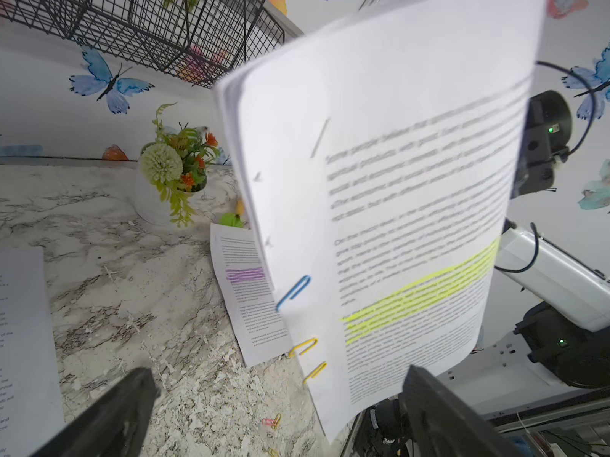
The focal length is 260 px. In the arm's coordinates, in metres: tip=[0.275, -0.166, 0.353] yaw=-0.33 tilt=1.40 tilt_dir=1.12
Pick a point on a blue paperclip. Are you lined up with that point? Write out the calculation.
Blue paperclip: at (294, 291)
Spot straight below the gripper: below the picture
Gap right in the picture ≈ 0.008 m
Gap up in the picture ≈ 0.036 m
Picture right, in the arm's axes = (cos(yaw), sin(yaw)) = (cos(-0.33), sin(-0.33)) = (0.946, -0.324)
Picture up, in the arm's axes = (-sin(yaw), cos(yaw)) = (0.324, 0.946)
Move = gap right × picture right + gap up × picture up = 0.008 × (0.946, -0.324) + 0.036 × (0.324, 0.946) = (0.019, 0.031) m
Goal = tip + move = (0.275, -0.166) + (0.019, 0.031) = (0.294, -0.135) m
Length of the move = √(0.019² + 0.031²) = 0.036 m
Lined up (within 0.02 m)? 0.036 ≥ 0.02, so no
